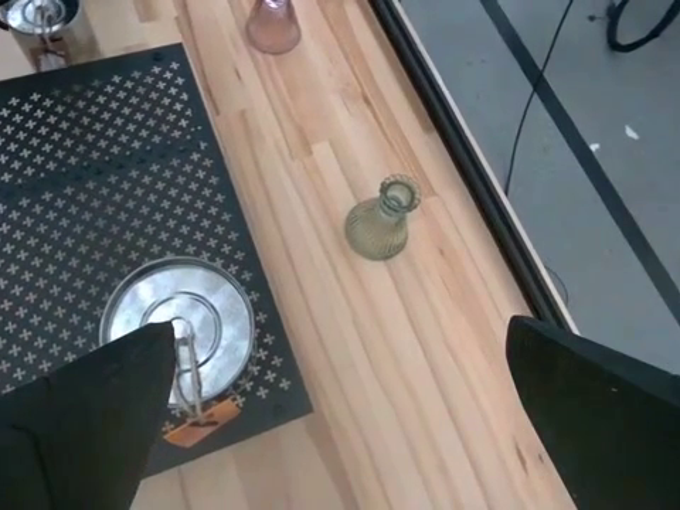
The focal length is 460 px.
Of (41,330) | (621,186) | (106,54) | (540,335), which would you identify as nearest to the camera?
(540,335)

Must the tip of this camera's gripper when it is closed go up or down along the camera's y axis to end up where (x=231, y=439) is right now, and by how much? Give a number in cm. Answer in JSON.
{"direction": "down", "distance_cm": 10.0}

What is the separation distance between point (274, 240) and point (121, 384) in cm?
41.1

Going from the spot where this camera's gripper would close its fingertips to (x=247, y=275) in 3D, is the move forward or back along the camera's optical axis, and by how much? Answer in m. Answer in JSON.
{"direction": "forward", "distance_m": 0.217}

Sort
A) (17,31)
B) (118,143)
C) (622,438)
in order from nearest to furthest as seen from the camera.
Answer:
(622,438)
(118,143)
(17,31)

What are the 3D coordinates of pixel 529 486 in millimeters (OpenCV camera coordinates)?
(181, 223, 452)

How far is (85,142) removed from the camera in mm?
337

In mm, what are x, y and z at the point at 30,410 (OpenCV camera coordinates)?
(-43, 22, 60)

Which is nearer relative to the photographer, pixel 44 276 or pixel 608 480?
pixel 608 480

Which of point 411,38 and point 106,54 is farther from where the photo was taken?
point 411,38

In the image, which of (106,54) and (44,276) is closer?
(44,276)

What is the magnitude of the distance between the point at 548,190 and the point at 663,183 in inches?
17.71

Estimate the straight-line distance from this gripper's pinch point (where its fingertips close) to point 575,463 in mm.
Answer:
51

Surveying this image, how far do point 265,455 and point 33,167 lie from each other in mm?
311

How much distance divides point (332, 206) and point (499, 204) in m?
0.188

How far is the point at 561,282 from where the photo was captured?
4.961 feet

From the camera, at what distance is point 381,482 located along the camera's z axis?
428 millimetres

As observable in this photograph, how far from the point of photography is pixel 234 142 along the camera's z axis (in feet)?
1.688

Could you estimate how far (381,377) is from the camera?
1.506 ft

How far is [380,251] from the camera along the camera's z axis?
0.489 m

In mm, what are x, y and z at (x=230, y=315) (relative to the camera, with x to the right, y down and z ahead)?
(-57, 31, 233)

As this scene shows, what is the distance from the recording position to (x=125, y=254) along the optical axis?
316 mm

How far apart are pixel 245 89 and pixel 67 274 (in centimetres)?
32.5

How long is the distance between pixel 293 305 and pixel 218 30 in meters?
0.361

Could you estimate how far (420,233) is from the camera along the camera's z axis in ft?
1.703

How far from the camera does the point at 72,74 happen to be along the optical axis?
355mm

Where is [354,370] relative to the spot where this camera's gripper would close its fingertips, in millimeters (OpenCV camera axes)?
(12, 95, 347)
